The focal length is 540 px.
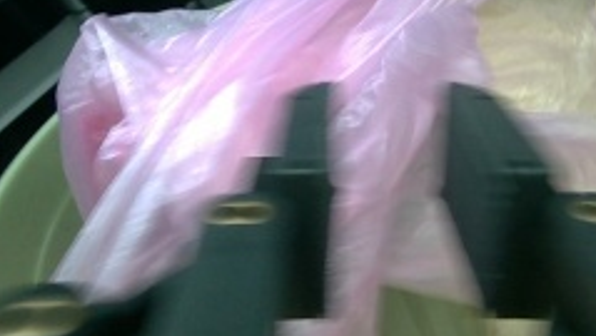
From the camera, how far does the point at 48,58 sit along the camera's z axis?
6.484 ft

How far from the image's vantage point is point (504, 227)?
74 millimetres

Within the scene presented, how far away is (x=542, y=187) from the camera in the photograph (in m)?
0.073

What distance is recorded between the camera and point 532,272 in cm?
7.6

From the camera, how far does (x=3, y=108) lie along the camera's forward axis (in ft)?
6.189

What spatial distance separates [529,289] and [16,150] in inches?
90.19

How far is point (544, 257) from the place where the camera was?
7.2cm

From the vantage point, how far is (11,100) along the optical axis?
6.237 ft

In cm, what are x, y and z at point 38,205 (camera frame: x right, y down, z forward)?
(-12.3, 1.7, 27.2)

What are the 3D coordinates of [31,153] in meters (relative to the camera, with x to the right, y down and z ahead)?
(-0.130, -0.008, 0.276)

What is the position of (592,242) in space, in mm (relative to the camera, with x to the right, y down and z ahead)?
(36, 9, 64)

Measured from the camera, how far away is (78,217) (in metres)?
0.287

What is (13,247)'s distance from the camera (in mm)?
250
